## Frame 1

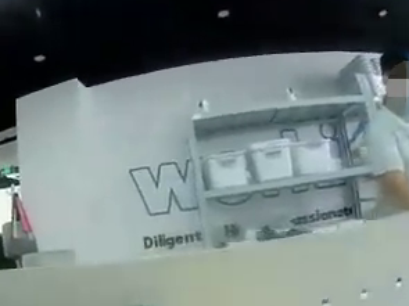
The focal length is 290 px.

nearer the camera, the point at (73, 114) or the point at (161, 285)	The point at (161, 285).
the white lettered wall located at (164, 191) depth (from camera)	8.7 feet.
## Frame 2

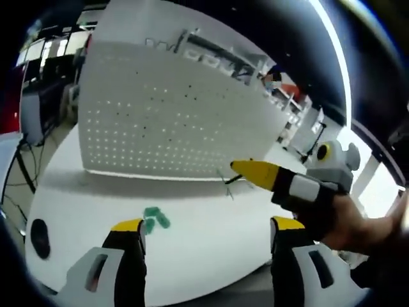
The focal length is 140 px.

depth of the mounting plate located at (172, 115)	1.1 feet.
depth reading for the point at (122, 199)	1.0 feet.
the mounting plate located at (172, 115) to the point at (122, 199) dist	0.9 feet.
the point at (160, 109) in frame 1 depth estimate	9.2 feet.
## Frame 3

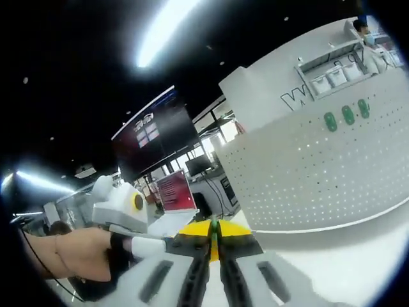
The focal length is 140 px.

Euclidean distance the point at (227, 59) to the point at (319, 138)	9.0 feet.
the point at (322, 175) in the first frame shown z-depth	6.7 feet.
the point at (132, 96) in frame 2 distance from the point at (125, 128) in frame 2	0.3 feet.
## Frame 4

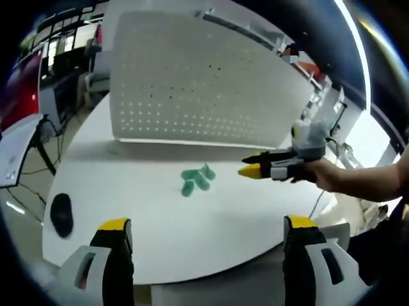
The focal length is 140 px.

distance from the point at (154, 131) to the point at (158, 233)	0.9 feet.
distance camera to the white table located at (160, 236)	0.7 feet.
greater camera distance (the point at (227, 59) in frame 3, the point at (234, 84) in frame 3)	The point at (234, 84) in frame 3.
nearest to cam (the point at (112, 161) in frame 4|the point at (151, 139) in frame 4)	The point at (112, 161) in frame 4.
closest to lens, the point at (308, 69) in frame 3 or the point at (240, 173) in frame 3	The point at (240, 173) in frame 3.
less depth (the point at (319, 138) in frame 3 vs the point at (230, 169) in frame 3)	The point at (319, 138) in frame 3.
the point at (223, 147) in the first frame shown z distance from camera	8.6 feet.
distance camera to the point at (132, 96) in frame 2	0.8 feet.
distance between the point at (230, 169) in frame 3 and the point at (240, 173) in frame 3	0.1 feet.
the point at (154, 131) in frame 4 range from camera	1.3 feet.
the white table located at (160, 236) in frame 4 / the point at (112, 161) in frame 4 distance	0.8 feet.
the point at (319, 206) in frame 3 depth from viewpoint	0.9 feet.
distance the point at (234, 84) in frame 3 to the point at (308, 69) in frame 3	5.5 feet.
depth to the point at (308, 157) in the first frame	6.7 feet.
